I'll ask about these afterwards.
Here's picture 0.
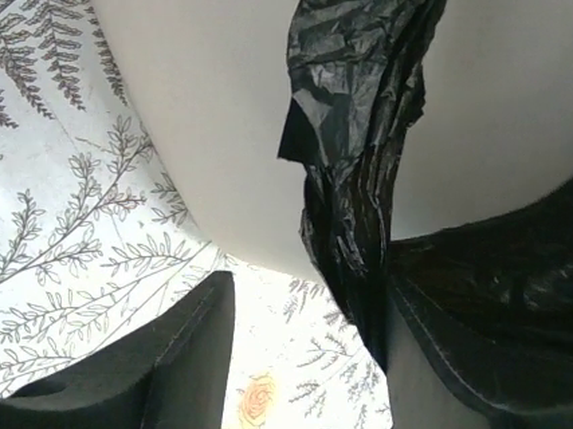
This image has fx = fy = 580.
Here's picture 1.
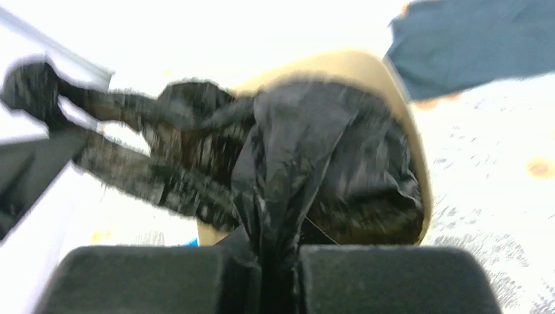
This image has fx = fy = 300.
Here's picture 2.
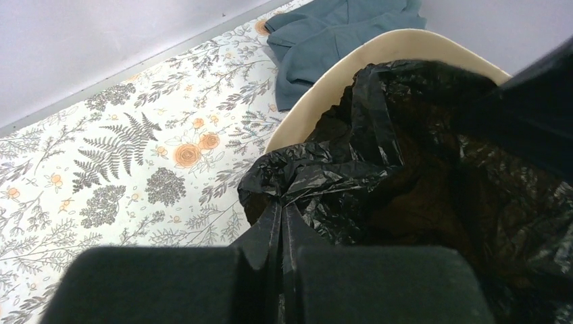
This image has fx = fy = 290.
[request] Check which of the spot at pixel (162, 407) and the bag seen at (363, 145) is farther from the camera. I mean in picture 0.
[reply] Looks like the bag seen at (363, 145).
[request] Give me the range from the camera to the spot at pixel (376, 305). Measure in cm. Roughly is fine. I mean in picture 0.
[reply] About 13 cm.
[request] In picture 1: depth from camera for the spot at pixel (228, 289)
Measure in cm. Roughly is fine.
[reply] It's roughly 3 cm from the lens.
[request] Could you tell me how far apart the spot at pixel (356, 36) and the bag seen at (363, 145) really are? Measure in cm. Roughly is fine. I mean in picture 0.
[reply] Around 2 cm.
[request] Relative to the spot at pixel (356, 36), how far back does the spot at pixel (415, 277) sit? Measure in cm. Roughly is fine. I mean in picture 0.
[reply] Approximately 3 cm.
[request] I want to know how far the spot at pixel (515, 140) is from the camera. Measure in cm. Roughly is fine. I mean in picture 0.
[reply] Somewhere near 12 cm.
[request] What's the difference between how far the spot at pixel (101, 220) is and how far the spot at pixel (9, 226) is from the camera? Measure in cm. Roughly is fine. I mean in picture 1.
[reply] Around 50 cm deeper.
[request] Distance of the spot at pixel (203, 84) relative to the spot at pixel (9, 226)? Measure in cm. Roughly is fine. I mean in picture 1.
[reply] ~19 cm
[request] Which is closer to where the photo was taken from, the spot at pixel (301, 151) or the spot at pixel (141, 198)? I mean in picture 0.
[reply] That would be the spot at pixel (301, 151).
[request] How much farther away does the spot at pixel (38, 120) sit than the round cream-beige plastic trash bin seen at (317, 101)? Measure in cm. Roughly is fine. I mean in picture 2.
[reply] Roughly 25 cm.
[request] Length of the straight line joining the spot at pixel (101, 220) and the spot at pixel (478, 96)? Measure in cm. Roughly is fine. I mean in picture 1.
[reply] I get 83 cm.
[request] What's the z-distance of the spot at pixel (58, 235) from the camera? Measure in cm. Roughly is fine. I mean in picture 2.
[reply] Estimated at 40 cm.
